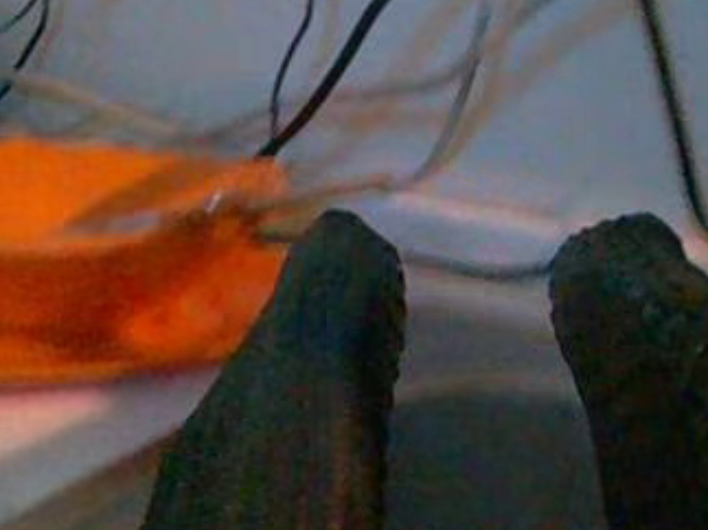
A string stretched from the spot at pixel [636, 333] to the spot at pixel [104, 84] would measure 0.581m.
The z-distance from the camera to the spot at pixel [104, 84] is 0.610m.
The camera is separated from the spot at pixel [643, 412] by 0.074m.
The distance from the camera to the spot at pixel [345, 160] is 0.521m.
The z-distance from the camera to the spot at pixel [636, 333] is 0.078m.
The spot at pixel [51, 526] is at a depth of 0.266m.
